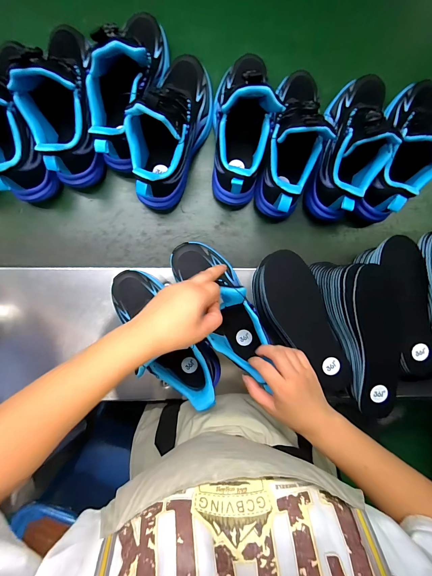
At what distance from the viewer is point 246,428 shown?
1.195 feet

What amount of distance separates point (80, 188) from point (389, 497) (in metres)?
0.60

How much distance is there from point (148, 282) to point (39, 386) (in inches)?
8.80

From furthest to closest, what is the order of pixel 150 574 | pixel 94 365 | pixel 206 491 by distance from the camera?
pixel 94 365
pixel 206 491
pixel 150 574

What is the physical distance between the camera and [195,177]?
49.8 centimetres

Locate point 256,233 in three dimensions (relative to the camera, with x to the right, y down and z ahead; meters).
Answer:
(0.075, -0.101, 0.494)

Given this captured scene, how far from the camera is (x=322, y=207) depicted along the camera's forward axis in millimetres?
459

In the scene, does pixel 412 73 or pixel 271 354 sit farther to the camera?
pixel 412 73

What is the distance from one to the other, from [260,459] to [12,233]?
55.6 cm

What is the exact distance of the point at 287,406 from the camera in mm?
322

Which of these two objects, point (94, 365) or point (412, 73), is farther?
point (412, 73)

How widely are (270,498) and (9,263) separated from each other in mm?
574

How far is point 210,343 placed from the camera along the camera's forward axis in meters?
0.38

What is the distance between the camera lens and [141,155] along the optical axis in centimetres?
41.7

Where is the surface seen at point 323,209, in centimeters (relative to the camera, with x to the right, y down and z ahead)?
(18.4, -13.5, 46.0)

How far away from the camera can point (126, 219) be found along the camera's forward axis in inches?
18.95

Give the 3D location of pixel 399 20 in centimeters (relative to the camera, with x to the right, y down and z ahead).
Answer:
(40.5, -59.1, 59.1)

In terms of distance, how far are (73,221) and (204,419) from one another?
425 millimetres

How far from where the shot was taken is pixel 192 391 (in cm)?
39.4

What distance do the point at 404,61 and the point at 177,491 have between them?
2.939 ft

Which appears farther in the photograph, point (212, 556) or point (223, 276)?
point (223, 276)

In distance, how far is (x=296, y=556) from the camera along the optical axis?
0.564 feet

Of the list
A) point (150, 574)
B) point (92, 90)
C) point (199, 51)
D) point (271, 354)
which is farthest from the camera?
point (199, 51)
